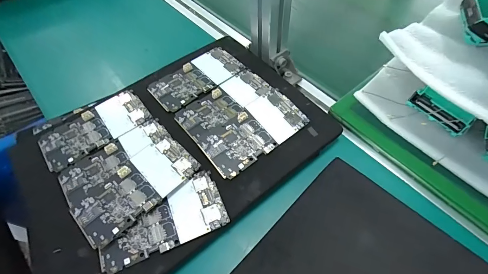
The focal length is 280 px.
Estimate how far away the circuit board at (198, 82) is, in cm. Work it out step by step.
Endpoints: (158, 101), (232, 56)
Real size ~ 12.5 cm
Apparent size = sqrt((232 - 158)**2 + (101 - 56)**2) = 87 px
Depth = focal length * real size / apparent size = 280 * 12.5 / 87 = 40.2 cm
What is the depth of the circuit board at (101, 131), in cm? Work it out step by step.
Endpoints: (43, 157), (141, 102)
Real size ~ 14.3 cm
Apparent size = sqrt((141 - 43)**2 + (157 - 102)**2) = 112 px
Depth = focal length * real size / apparent size = 280 * 14.3 / 112 = 35.8 cm
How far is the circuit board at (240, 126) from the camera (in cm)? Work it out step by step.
Endpoints: (202, 150), (278, 90)
Real size ~ 12.4 cm
Apparent size = sqrt((278 - 202)**2 + (150 - 90)**2) = 97 px
Depth = focal length * real size / apparent size = 280 * 12.4 / 97 = 35.8 cm
